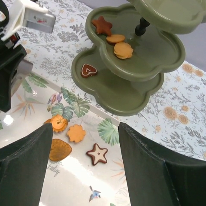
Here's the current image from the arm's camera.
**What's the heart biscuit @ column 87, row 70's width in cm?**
4.7

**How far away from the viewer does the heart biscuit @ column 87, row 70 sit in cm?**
49.2

